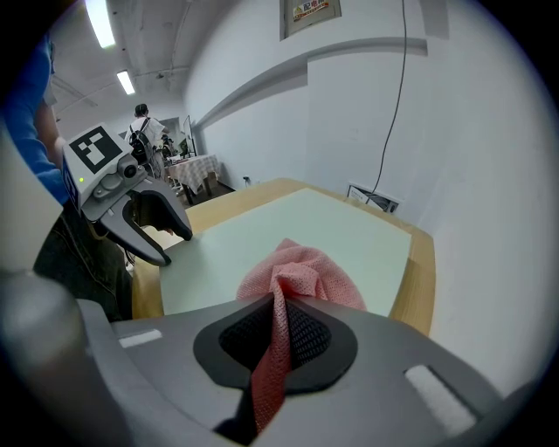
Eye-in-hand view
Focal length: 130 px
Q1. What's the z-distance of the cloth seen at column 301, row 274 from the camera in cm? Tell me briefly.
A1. Estimated at 11cm.

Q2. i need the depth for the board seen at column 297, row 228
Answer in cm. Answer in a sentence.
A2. It's about 19cm away.

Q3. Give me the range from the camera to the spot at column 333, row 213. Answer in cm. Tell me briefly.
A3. Around 22cm.

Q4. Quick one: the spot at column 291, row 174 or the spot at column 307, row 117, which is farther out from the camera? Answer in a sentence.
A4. That would be the spot at column 291, row 174.

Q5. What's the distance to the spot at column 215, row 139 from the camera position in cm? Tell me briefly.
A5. 204cm or so.

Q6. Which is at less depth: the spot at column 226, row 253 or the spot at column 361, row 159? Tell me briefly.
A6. Closer: the spot at column 226, row 253

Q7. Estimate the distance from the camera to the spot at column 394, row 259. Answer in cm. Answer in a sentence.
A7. I'd estimate 13cm.

